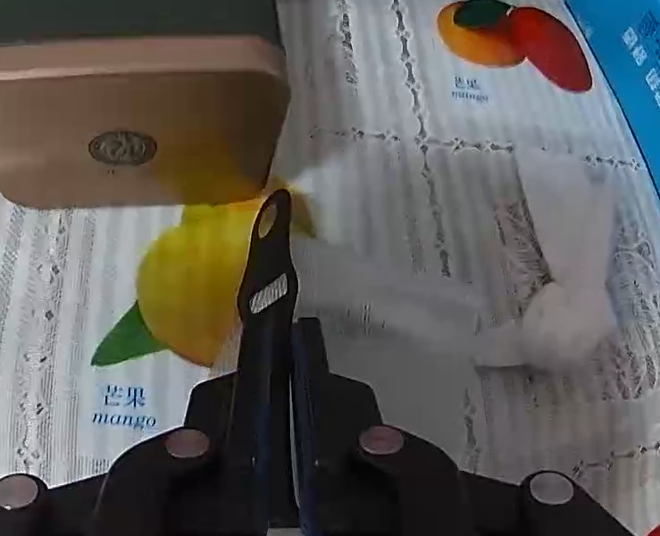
[request] Let me know the depth of point (624, 466).
[reply] 16.5 cm, roughly.
[request] quick q: point (453, 399) farther from cam than point (209, 46)? Yes or no?
[reply] Yes.
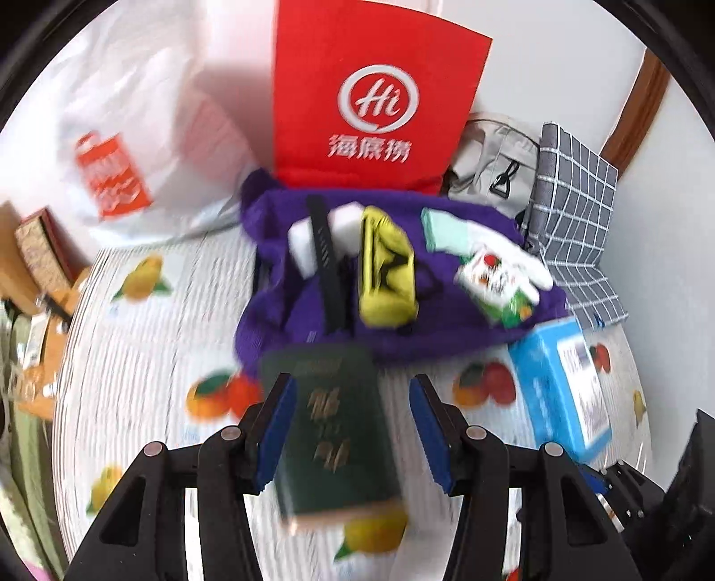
[request] Let me know the depth of point (186, 235).
[reply] 27.3 cm, roughly.
[request] quick q: point (407, 146) farther from cam than point (415, 220)? Yes or no?
[reply] No.
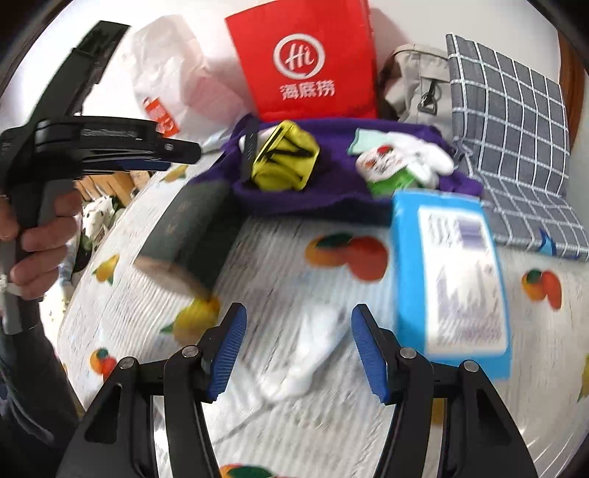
[request] Let me know the depth of point (282, 141).
[reply] 27.9 cm, roughly.
[request] quick q: point (171, 124) farther from cam than point (253, 162)? Yes or no?
[reply] Yes.
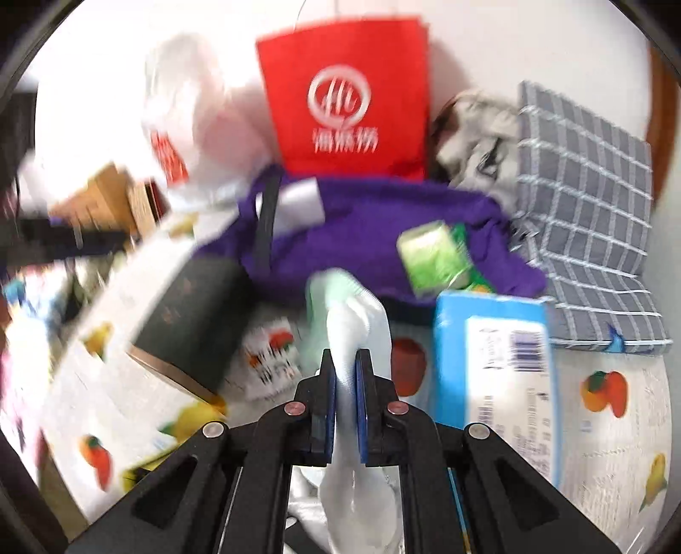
[request] Let me know the depth of point (188, 108).
[reply] 25.6 cm, roughly.
[request] quick q: point (170, 148) farther from cam than point (354, 360)? Yes or no?
[reply] Yes.
